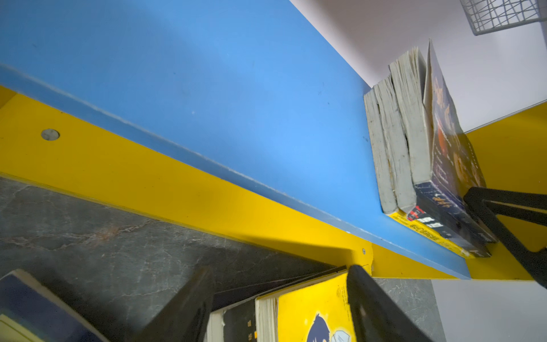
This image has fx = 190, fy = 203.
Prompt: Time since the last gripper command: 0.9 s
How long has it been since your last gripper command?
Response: 0.9 seconds.

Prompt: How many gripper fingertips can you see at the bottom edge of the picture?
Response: Two fingertips.

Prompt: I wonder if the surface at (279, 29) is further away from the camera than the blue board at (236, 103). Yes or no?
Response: yes

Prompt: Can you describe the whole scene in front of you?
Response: You are looking at a shelf with a blue surface and yellow panels, with paperback books standing at its right end. Below it, more books rest on a dark grey, marbled surface, with one yellow-covered book close to your dark gripper fingers. Part of a wire mesh item shows in the top right corner against a pale background.

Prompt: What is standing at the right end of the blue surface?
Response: It is a small group of paperback books.

